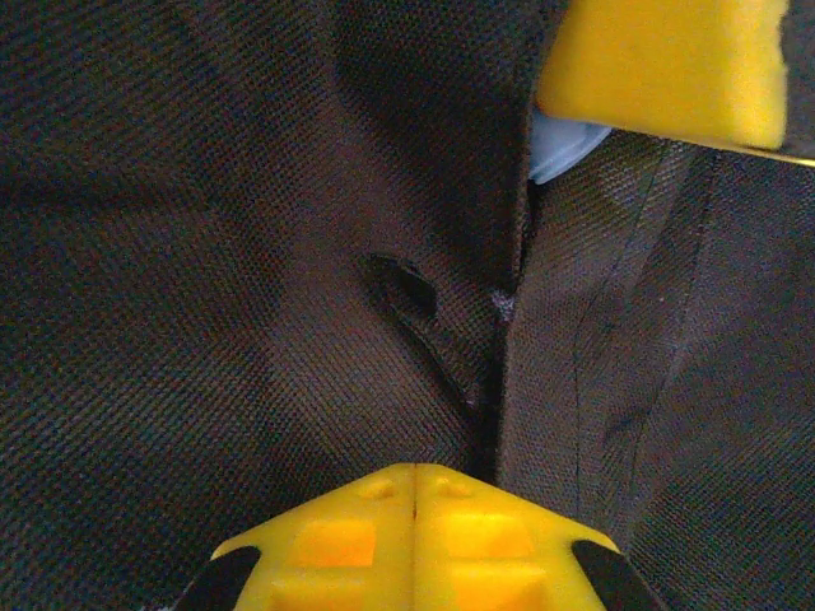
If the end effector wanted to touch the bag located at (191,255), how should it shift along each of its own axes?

left by 3.8 cm, up by 4.3 cm and forward by 1.0 cm

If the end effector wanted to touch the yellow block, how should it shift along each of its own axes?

right by 3.1 cm, up by 7.2 cm and forward by 0.2 cm

